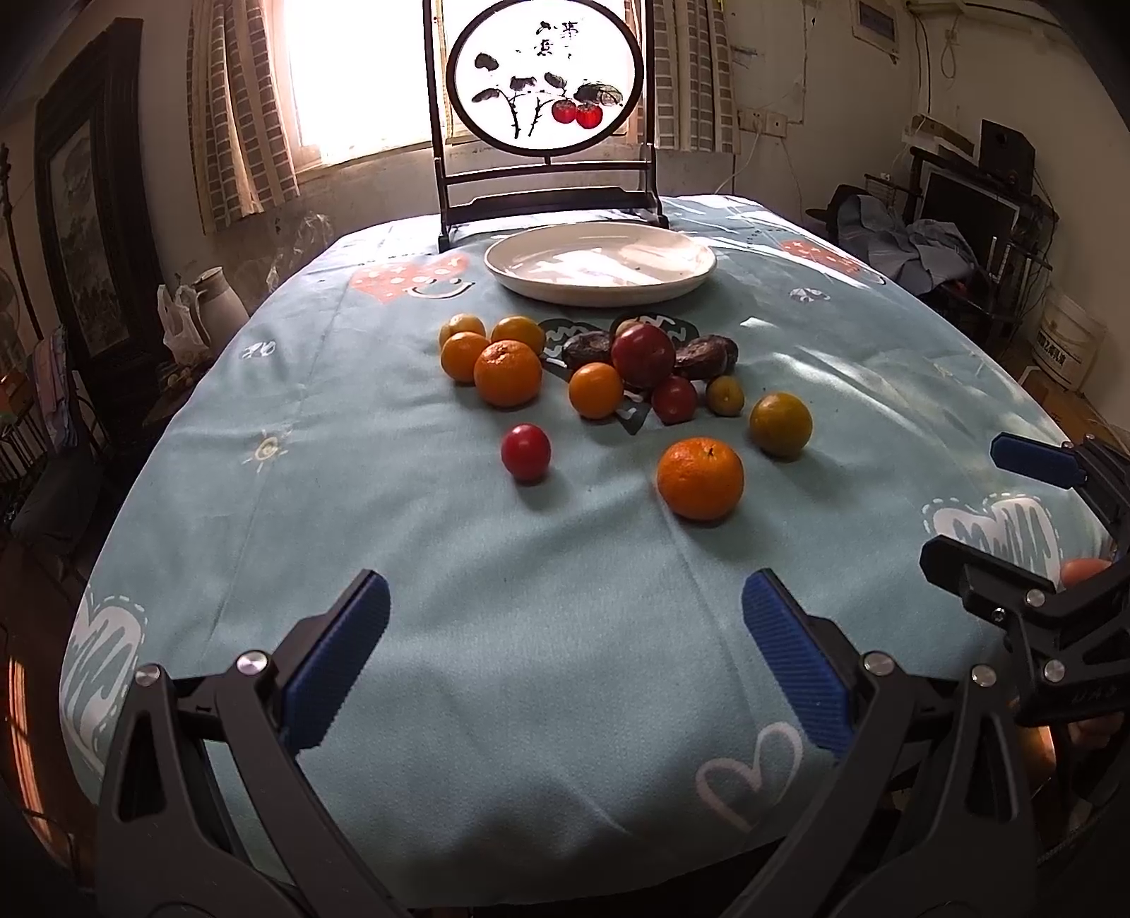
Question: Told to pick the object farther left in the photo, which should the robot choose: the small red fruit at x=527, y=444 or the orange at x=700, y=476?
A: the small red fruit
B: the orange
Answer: A

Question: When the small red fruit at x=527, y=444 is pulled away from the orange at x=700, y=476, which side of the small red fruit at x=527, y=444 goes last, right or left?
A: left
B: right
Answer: B

